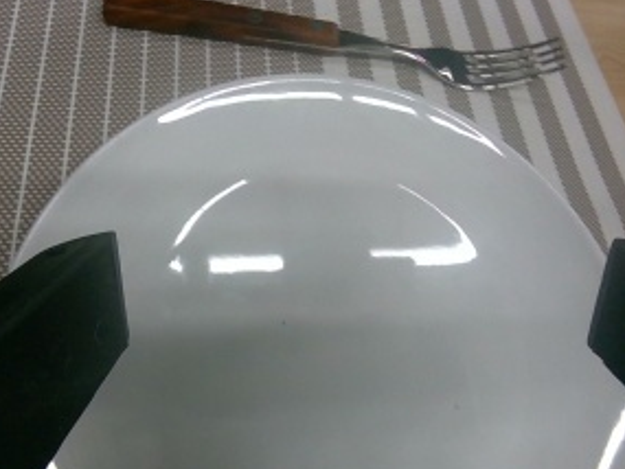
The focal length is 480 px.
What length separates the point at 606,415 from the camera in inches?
6.06

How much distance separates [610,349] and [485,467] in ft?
0.269

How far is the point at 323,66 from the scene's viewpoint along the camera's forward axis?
0.692 ft

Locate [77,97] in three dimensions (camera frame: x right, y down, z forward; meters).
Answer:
(-0.090, -0.053, 0.181)

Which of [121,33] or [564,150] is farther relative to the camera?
[564,150]

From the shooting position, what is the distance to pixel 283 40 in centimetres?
20.6

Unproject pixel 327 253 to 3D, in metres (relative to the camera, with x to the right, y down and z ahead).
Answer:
(0.005, 0.007, 0.168)

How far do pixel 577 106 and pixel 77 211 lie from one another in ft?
0.744

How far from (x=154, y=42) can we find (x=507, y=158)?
0.499 ft

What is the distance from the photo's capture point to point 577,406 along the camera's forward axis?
15.7 centimetres

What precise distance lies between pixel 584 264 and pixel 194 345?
5.55 inches

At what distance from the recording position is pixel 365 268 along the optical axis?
169 millimetres

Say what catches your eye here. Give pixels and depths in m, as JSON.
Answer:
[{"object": "plate", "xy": [321, 303], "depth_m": 0.161}]

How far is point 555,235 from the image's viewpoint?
17.8 cm

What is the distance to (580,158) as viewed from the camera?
0.217 metres

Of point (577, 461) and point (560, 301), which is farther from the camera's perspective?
point (560, 301)

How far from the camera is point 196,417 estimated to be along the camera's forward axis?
139mm
